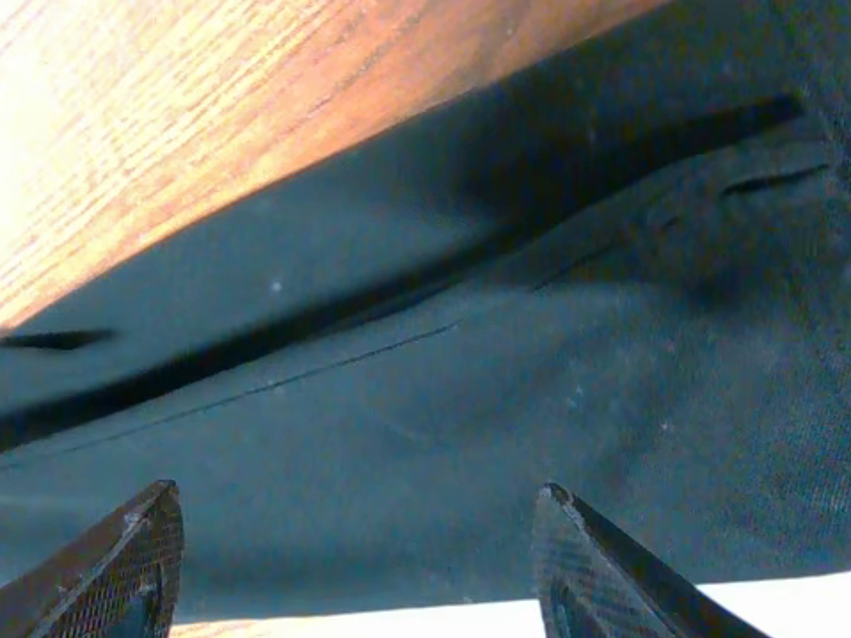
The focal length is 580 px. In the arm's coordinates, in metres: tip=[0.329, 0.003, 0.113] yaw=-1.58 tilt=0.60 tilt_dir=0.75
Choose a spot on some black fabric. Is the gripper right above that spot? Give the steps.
Black fabric: at (583, 290)
Spot straight below the gripper: (505, 415)
Error right in the picture ~ 0.026 m
Error up in the picture ~ 0.044 m
Picture right, in the arm's axes = (cos(yaw), sin(yaw)) = (cos(-1.58), sin(-1.58)) = (-0.009, -1.000)
Picture up, in the arm's axes = (-sin(yaw), cos(yaw)) = (1.000, -0.009)
Move = error right * picture right + error up * picture up = 0.026 * (-0.009, -1.000) + 0.044 * (1.000, -0.009) = (0.044, -0.026) m
Goal = tip + move = (0.329, 0.003) + (0.044, -0.026) = (0.373, -0.023) m
Length of the move = sqrt(0.044**2 + (-0.026)**2) = 0.051 m
Lined up (within 0.02 m)? 0.051 >= 0.02, so no
